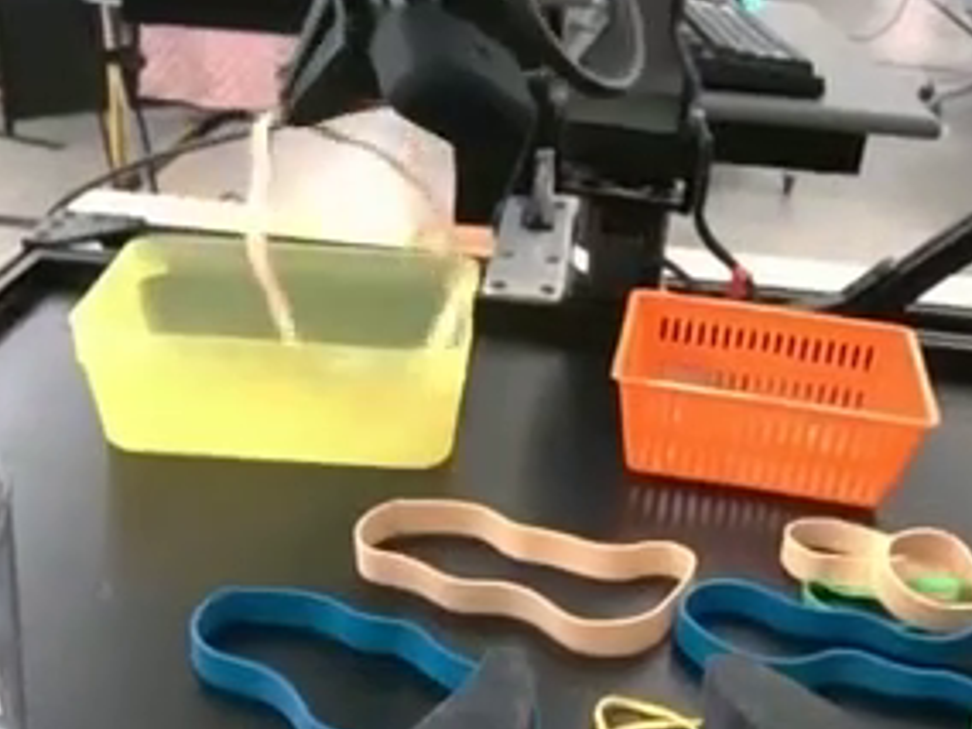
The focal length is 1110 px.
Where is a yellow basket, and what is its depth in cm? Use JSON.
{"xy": [343, 395], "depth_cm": 52.4}
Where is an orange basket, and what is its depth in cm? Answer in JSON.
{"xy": [812, 432], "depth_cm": 52.3}
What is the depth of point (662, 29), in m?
0.596
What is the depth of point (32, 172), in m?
3.525
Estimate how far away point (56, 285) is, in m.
0.693
